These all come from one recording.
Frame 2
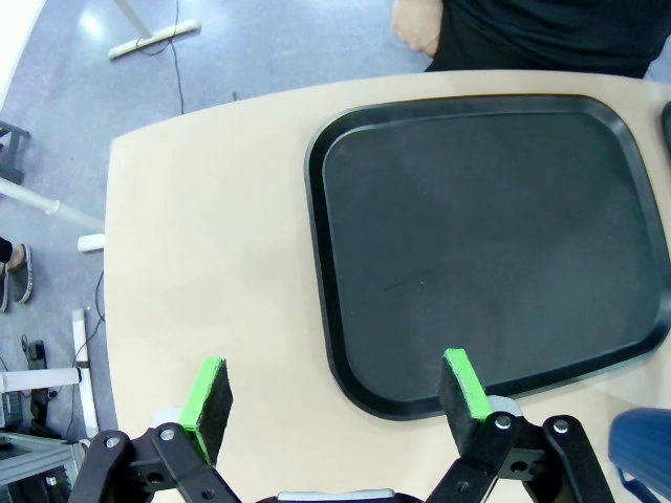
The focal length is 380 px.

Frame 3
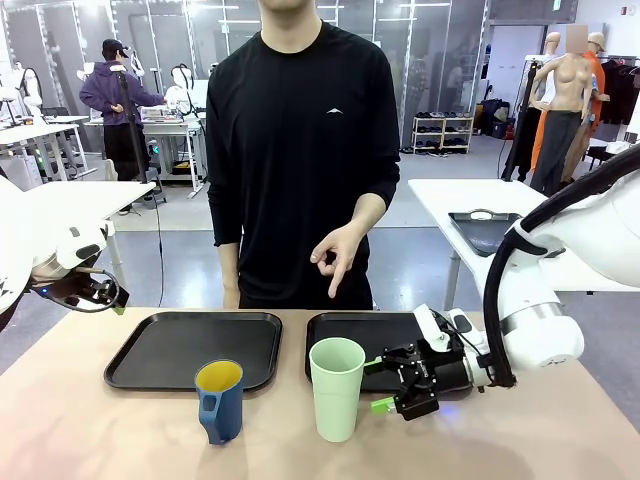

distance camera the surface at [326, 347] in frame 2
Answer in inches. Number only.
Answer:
11.3
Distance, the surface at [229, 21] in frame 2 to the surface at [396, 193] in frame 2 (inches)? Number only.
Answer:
62.8
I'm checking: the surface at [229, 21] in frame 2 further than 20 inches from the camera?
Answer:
Yes
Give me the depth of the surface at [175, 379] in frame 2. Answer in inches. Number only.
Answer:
12.0
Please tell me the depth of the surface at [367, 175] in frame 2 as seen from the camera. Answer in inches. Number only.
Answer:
12.6
